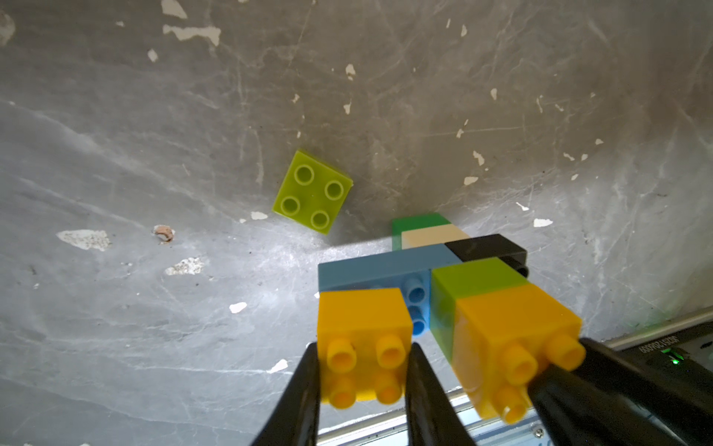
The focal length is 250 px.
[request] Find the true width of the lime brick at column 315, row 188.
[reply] 3.1 centimeters
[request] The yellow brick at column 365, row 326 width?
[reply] 3.1 centimeters
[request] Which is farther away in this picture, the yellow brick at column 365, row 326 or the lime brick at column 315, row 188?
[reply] the lime brick
